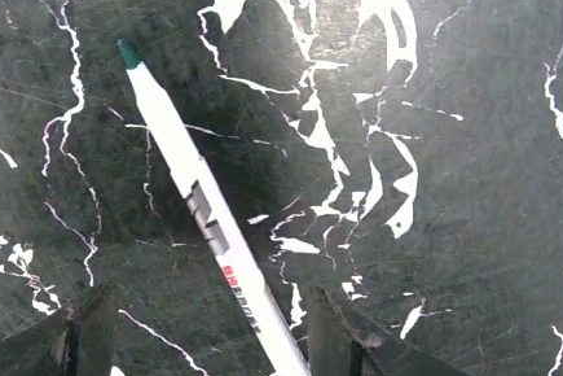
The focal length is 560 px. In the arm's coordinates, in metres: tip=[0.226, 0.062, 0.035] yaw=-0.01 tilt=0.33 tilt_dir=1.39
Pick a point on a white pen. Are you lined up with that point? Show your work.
White pen: at (190, 171)
Going straight down, the gripper lands at: (207, 258)
Gap right in the image: about -0.004 m
Gap up in the image: about 0.028 m
Image right, in the arm's axes = (cos(yaw), sin(yaw)) = (cos(-0.01), sin(-0.01)) = (1.000, -0.010)
Image up, in the arm's axes = (-sin(yaw), cos(yaw)) = (0.010, 1.000)
Move = gap right * image right + gap up * image up = -0.004 * (1.000, -0.010) + 0.028 * (0.010, 1.000) = (-0.004, 0.028) m
Goal = tip + move = (0.226, 0.062) + (-0.004, 0.028) = (0.222, 0.090) m
Length of the move = sqrt((-0.004)^2 + 0.028^2) = 0.028 m
Lined up (within 0.02 m)? 0.028 >= 0.02, so no
